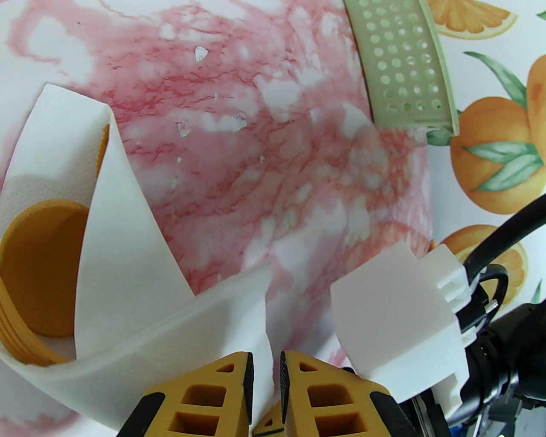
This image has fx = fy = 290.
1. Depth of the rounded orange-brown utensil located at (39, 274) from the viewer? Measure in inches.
About 2.5 in.
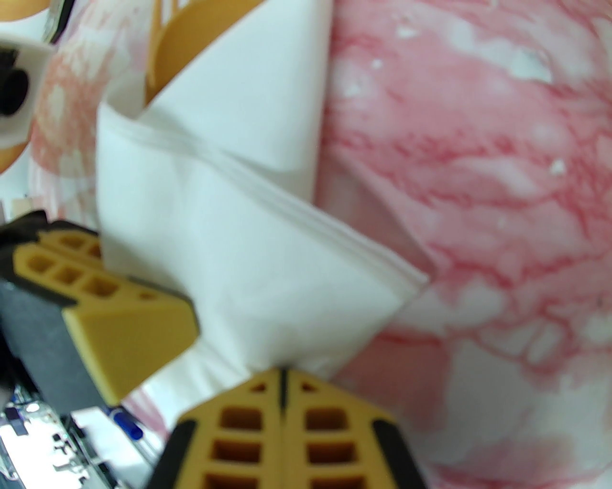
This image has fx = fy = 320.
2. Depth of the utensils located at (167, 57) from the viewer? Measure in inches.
About 3.1 in.
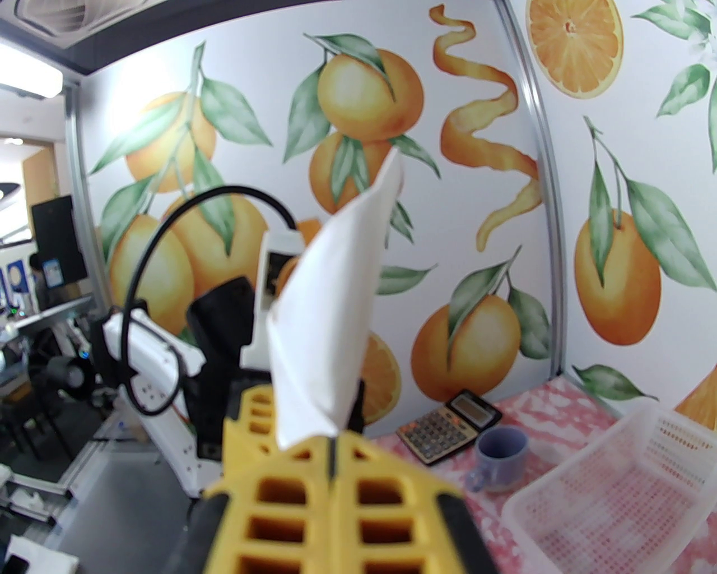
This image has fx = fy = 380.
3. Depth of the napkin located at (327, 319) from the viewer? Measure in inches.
About 4.1 in.
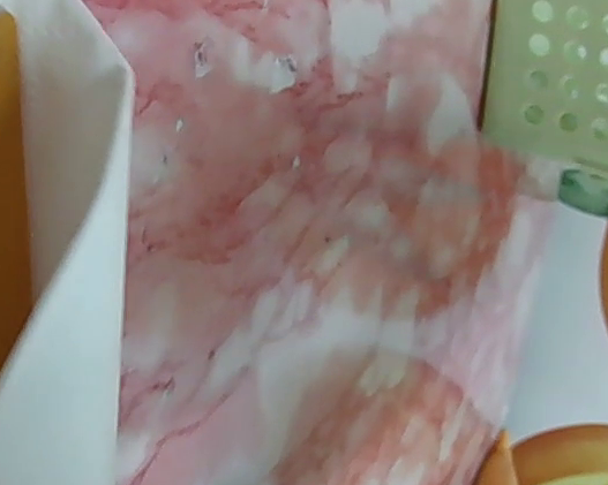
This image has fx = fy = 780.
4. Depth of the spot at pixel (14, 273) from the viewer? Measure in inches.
About 3.3 in.
